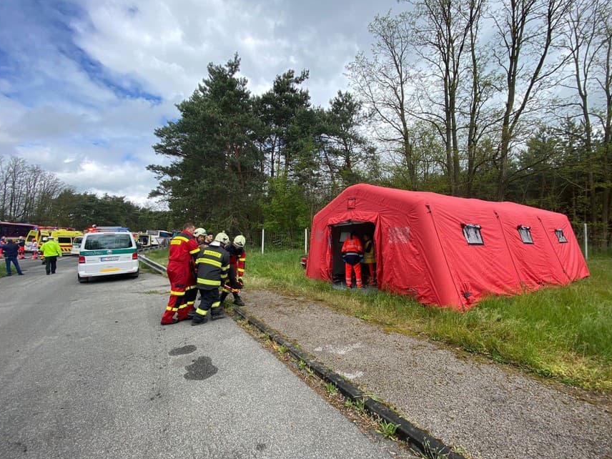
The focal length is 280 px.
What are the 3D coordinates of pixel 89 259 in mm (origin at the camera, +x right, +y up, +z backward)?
(-7350, -1024, -9579)

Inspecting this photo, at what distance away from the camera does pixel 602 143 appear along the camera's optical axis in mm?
14358

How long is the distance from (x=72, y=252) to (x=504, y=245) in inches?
1265

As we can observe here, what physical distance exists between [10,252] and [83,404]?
14964mm

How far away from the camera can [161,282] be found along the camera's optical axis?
9859 millimetres

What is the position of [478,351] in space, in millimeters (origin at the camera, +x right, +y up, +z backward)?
(2240, -1576, -3562)

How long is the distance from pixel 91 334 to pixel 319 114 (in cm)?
1982

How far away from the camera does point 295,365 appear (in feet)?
11.1

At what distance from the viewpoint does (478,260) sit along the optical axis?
5.92m

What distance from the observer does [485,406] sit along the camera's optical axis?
7.91 ft

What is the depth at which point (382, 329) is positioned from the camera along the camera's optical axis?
14.7 ft

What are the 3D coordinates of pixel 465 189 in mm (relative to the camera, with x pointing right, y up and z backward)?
(8443, 2140, -14478)

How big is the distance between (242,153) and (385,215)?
17.3m

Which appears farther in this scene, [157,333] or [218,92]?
[218,92]

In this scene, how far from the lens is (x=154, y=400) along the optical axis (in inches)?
106

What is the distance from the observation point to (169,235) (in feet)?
171

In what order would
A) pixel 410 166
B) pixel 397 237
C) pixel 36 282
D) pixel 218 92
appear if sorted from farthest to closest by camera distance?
pixel 218 92
pixel 410 166
pixel 36 282
pixel 397 237

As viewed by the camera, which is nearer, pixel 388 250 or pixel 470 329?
pixel 470 329

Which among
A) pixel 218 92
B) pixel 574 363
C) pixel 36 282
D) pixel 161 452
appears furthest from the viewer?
pixel 218 92

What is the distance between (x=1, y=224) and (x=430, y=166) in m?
40.4

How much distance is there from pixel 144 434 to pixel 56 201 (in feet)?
213

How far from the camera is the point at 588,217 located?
18503 millimetres

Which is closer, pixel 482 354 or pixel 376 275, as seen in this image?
pixel 482 354
